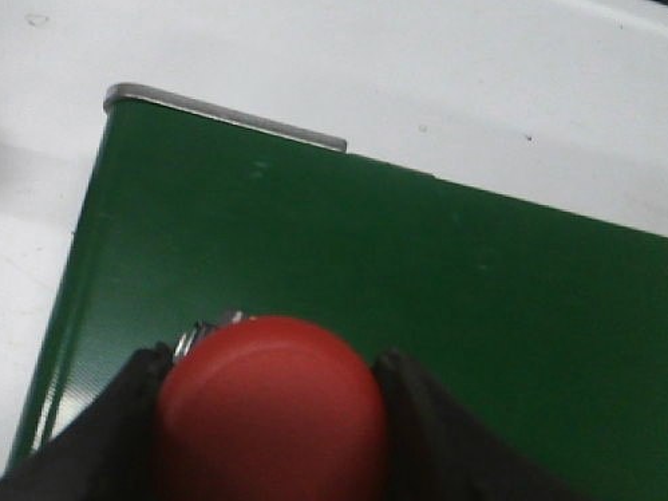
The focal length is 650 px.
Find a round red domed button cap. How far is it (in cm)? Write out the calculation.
Pixel: (272, 440)
Opposite edges: (155, 451), (387, 451)
Span in pixels = 387 - 155 = 232 px
Real span ≈ 3.8 cm
Depth = focal length * real span / span in pixels = 650 * 3.8 / 232 = 10.6 cm
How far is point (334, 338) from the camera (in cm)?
11.5
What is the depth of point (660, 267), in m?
0.23
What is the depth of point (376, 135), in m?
0.31
